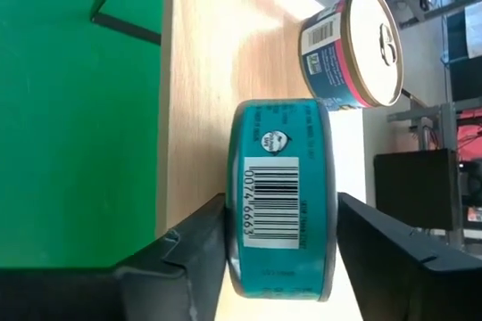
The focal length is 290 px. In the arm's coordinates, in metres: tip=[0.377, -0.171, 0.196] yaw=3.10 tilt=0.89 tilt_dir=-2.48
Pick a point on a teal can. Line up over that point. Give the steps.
Teal can: at (280, 205)
Going straight down, the gripper lands at: (115, 207)
Gap right in the image ≈ -0.016 m (measured in the arm's xy plane; from this camera angle, the point appears right of the landing spot)
Gap up in the image ≈ 0.001 m
Image right, in the arm's axes = (cos(yaw), sin(yaw)) = (cos(3.10), sin(3.10)) = (-0.999, 0.042)
Image up, in the arm's axes = (-sin(yaw), cos(yaw)) = (-0.042, -0.999)
Move = gap right × image right + gap up × image up = -0.016 × (-0.999, 0.042) + 0.001 × (-0.042, -0.999) = (0.016, -0.002) m
Target = tip + move = (0.377, -0.171) + (0.016, -0.002) = (0.393, -0.173) m
Distance to move = √(0.016² + (-0.002)²) = 0.016 m
Lined up before the move (within 0.02 m)? 0.016 < 0.02, so yes
